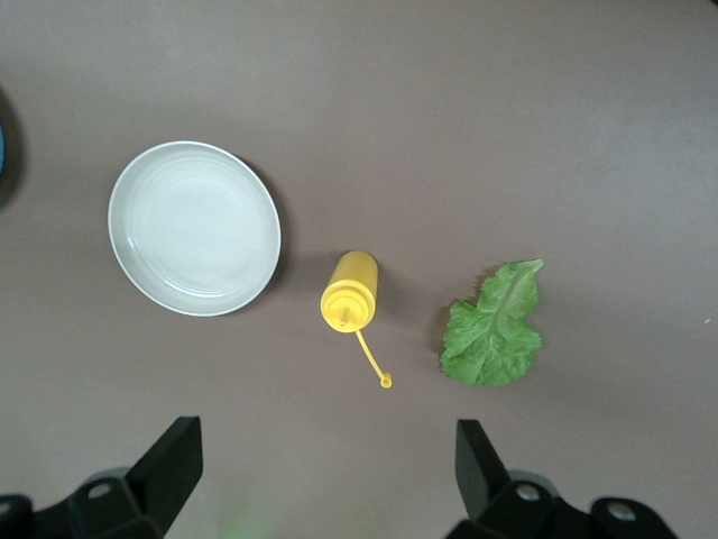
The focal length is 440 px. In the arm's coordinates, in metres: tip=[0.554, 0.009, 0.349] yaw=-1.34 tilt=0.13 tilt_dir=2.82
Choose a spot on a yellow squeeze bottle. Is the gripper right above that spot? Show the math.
Yellow squeeze bottle: pixel (350, 292)
Going straight down, the gripper lands at: (365, 277)
Gap right in the image ~ -0.010 m
Gap up in the image ~ -0.004 m
Image right, in the arm's axes = (cos(yaw), sin(yaw)) = (cos(-1.34), sin(-1.34)) = (0.229, -0.973)
Image up, in the arm's axes = (-sin(yaw), cos(yaw)) = (0.973, 0.229)
Move = gap right * image right + gap up * image up = -0.010 * (0.229, -0.973) + (-0.004) * (0.973, 0.229) = (-0.006, 0.009) m
New position = tip + move = (0.554, 0.009) + (-0.006, 0.009) = (0.548, 0.018) m
Distance to move = sqrt((-0.006)**2 + 0.009**2) = 0.011 m
Lined up (within 0.02 m)? 0.011 < 0.02, so yes
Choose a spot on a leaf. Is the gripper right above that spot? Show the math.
Leaf: pixel (489, 343)
Going straight down, the gripper lands at: (365, 277)
Gap right in the image ~ 0.139 m
Gap up in the image ~ -0.099 m
Image right, in the arm's axes = (cos(yaw), sin(yaw)) = (cos(-1.34), sin(-1.34)) = (0.229, -0.973)
Image up, in the arm's axes = (-sin(yaw), cos(yaw)) = (0.973, 0.229)
Move = gap right * image right + gap up * image up = 0.139 * (0.229, -0.973) + (-0.099) * (0.973, 0.229) = (-0.064, -0.158) m
New position = tip + move = (0.554, 0.009) + (-0.064, -0.158) = (0.490, -0.149) m
Distance to move = sqrt((-0.064)**2 + (-0.158)**2) = 0.170 m
Lined up (within 0.02 m)? 0.170 >= 0.02, so no
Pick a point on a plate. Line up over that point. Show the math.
Plate: pixel (193, 221)
Going straight down, the gripper lands at: (365, 277)
Gap right in the image ~ -0.204 m
Gap up in the image ~ 0.042 m
Image right, in the arm's axes = (cos(yaw), sin(yaw)) = (cos(-1.34), sin(-1.34)) = (0.229, -0.973)
Image up, in the arm's axes = (-sin(yaw), cos(yaw)) = (0.973, 0.229)
Move = gap right * image right + gap up * image up = -0.204 * (0.229, -0.973) + 0.042 * (0.973, 0.229) = (-0.006, 0.208) m
New position = tip + move = (0.554, 0.009) + (-0.006, 0.208) = (0.548, 0.217) m
Distance to move = sqrt((-0.006)**2 + 0.208**2) = 0.208 m
Lined up already (within 0.02 m)? 0.208 >= 0.02, so no
